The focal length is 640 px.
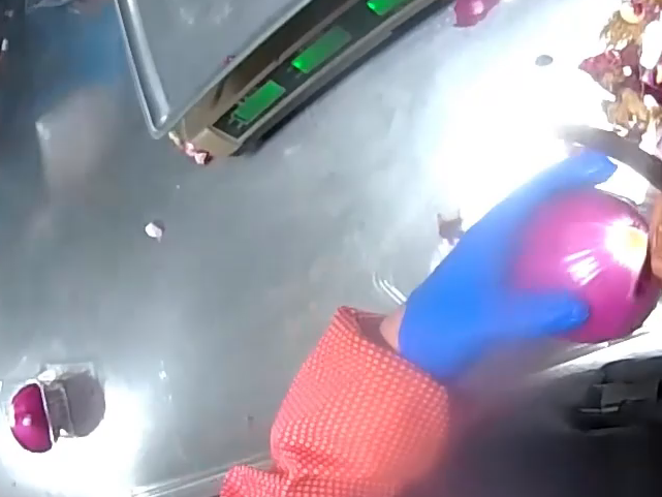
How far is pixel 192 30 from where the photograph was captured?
554mm

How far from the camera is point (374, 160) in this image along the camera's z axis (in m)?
0.58

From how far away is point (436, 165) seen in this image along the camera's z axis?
1.786ft

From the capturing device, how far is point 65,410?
0.87 m

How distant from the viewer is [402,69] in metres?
0.56

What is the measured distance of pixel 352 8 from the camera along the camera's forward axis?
1.672ft

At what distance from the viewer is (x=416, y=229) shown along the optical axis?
1.831 ft
